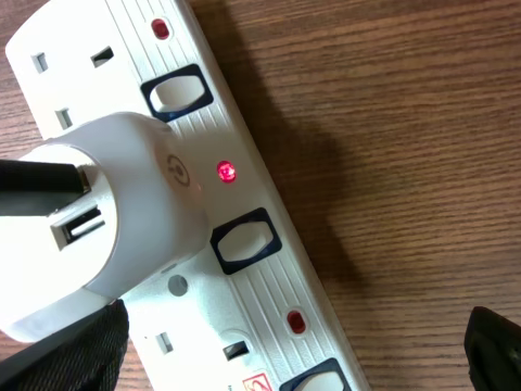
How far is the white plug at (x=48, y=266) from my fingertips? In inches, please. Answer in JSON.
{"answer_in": 2.5}
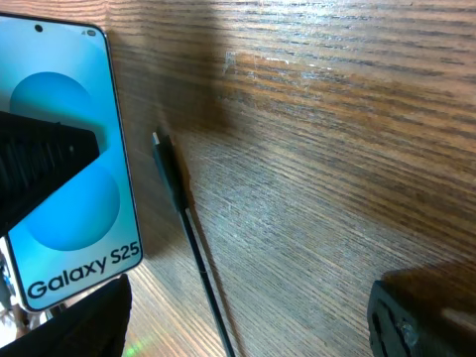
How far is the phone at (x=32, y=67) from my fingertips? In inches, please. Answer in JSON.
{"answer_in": 5.9}
